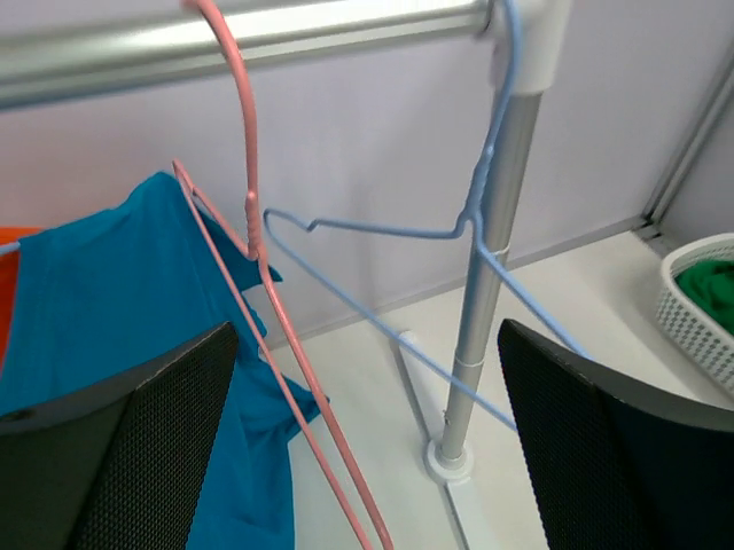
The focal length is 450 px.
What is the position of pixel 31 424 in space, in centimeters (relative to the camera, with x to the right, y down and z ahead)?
(-5.3, 2.3, 6.9)

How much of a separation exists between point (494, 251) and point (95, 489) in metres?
0.219

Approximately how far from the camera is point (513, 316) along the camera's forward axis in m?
0.691

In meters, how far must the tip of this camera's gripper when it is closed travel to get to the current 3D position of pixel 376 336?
0.527

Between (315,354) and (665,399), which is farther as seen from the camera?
(315,354)

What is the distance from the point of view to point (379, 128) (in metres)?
0.489

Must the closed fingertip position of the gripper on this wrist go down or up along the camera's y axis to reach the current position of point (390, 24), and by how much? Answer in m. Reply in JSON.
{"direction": "up", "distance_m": 0.092}

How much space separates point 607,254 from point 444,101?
451 mm

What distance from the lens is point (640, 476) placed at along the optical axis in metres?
0.072

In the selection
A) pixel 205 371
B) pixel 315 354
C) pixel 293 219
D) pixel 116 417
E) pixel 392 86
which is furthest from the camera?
pixel 315 354

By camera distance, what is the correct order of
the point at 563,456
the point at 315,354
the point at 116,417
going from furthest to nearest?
the point at 315,354 → the point at 563,456 → the point at 116,417

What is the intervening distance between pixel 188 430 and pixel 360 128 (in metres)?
0.420

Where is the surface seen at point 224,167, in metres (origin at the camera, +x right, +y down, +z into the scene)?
(-0.147, -0.111, 0.448)

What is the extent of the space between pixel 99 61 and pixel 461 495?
1.688 feet

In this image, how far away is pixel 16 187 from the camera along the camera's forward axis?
0.386 meters

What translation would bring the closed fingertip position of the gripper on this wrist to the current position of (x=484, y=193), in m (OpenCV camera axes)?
(0.059, -0.061, 0.076)

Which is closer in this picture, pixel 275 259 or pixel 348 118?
pixel 348 118

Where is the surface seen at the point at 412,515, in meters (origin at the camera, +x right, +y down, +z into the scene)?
(0.047, 0.269, 0.507)

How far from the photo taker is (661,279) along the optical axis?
24.01 inches

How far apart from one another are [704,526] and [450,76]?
488mm

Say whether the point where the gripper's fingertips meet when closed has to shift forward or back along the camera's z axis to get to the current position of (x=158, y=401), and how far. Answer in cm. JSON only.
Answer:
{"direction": "back", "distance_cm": 5.3}

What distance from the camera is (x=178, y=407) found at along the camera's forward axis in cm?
10.5

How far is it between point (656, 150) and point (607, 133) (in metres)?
0.143

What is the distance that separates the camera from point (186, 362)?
0.111 metres

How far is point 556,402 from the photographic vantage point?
105 millimetres

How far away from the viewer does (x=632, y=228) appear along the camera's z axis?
2.704 feet

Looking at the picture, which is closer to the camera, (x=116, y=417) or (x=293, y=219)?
(x=116, y=417)
